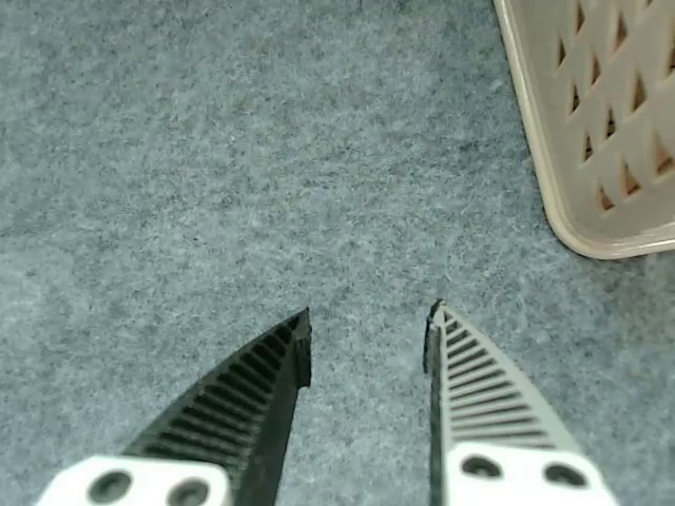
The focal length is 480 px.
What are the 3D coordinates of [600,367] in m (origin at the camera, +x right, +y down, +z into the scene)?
(0.089, 0.039, 0.160)

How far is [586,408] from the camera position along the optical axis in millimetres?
158

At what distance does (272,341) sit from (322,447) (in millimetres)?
64

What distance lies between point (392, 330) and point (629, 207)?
8.2 centimetres

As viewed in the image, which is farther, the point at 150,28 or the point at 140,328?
the point at 150,28

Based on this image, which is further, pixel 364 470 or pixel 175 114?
pixel 175 114

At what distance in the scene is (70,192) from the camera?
0.196 meters

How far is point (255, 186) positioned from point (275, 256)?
0.030m

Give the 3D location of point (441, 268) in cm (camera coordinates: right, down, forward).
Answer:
(3.8, 0.6, 17.3)

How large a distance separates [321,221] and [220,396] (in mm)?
94

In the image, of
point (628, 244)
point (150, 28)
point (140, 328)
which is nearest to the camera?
point (628, 244)

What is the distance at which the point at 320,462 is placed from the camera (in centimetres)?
16.4

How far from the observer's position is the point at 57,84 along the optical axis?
8.16 inches

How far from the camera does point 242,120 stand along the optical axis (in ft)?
0.633

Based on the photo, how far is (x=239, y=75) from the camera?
197 mm

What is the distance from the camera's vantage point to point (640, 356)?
0.159 m

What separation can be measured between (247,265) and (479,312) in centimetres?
8.7

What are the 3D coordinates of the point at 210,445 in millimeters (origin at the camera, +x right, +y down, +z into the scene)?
(-23, 35, 86)

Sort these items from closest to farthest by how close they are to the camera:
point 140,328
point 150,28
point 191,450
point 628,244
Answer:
point 191,450 < point 628,244 < point 140,328 < point 150,28

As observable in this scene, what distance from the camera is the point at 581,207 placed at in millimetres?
153

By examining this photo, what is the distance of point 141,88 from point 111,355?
0.110m

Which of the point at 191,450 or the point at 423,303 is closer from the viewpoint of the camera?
the point at 191,450

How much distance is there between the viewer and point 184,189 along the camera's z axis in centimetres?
19.0
